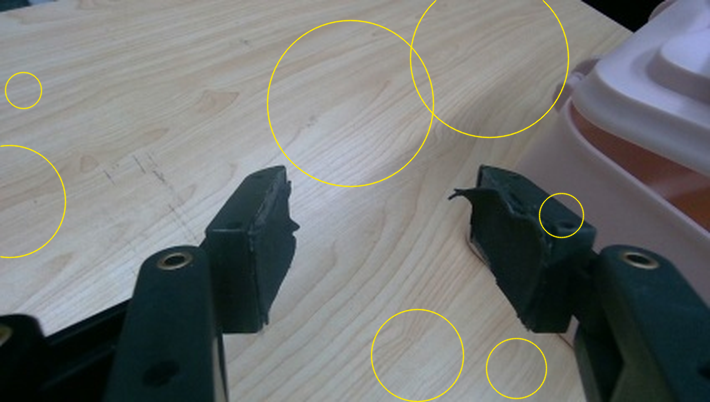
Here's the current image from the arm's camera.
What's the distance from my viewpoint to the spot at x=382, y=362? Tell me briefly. Its depth is about 22.2 cm.
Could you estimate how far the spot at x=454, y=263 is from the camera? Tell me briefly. Approximately 26.8 cm.
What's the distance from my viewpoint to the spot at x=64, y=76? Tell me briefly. 28.7 cm.
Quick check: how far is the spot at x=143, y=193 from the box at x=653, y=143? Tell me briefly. I get 28.8 cm.
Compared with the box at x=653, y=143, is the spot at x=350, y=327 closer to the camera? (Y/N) N
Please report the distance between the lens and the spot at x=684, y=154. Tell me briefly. Depth: 14.4 cm.
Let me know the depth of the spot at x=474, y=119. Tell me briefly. Around 35.7 cm.
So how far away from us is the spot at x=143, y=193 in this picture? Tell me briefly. It's roughly 24.9 cm from the lens.
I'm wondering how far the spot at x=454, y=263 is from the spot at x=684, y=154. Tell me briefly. ~15.2 cm
